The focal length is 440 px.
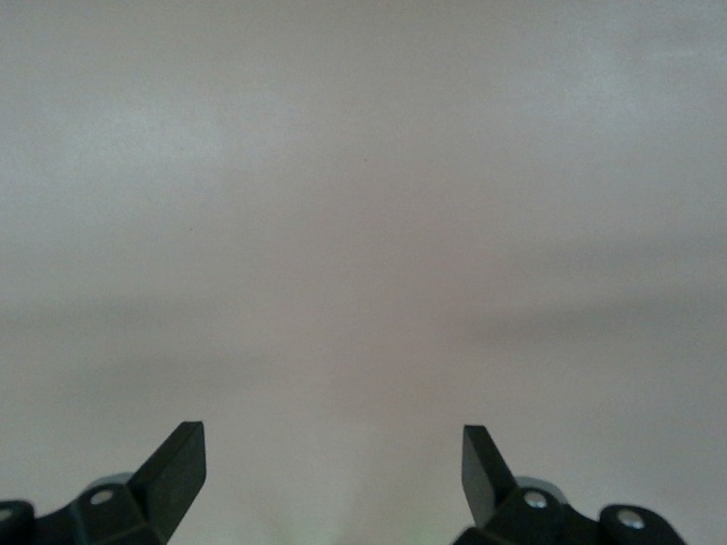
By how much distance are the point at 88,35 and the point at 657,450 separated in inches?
33.47

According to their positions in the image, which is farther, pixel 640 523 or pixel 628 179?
pixel 628 179

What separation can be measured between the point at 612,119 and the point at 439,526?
566mm

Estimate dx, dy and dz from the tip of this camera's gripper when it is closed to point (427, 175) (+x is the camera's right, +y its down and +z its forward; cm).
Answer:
(8.1, -17.2, 33.7)

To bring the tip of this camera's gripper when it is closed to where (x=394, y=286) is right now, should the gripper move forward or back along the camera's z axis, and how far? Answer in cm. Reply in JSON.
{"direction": "forward", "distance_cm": 37.0}

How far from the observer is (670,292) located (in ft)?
1.698

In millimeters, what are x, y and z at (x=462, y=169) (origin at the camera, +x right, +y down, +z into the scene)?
(109, -118, 497)

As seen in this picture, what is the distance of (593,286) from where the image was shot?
52.1cm

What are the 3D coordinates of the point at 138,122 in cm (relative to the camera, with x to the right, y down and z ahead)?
(-26.3, -17.6, 50.3)

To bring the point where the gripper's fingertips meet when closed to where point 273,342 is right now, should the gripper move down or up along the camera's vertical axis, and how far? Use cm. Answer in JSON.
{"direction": "down", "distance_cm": 2.7}

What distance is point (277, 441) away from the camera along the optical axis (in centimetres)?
59.2

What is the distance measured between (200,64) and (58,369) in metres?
0.439

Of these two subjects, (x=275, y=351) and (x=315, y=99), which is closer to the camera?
(x=315, y=99)

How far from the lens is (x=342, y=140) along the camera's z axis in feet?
1.630

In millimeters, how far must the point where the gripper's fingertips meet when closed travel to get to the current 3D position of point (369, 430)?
443

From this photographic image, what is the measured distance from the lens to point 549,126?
482 mm

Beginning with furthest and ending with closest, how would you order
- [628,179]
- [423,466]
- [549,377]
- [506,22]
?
[423,466]
[549,377]
[628,179]
[506,22]

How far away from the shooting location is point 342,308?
1.781ft

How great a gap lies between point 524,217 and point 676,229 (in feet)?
0.575

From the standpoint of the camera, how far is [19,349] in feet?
1.896

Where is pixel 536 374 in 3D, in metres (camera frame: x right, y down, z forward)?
(0.214, 0.126, 0.551)

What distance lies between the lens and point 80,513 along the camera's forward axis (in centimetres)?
10.0

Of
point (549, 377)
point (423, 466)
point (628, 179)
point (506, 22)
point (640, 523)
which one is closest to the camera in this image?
point (640, 523)

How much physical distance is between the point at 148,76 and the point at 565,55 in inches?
18.05

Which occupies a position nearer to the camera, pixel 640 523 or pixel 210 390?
pixel 640 523

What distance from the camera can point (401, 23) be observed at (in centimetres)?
46.5

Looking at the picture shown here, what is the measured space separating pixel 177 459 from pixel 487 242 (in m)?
0.444
